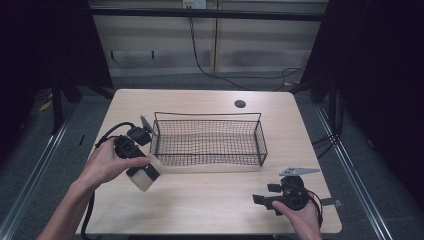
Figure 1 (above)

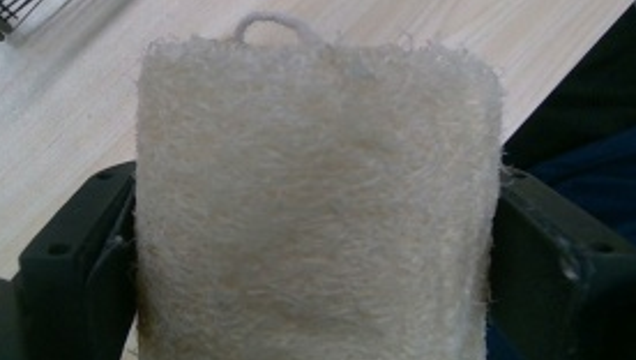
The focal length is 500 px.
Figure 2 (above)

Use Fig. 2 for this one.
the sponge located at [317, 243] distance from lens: 69 mm
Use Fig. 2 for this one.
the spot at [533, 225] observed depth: 80 mm
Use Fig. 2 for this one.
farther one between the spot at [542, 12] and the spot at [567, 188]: The spot at [567, 188]
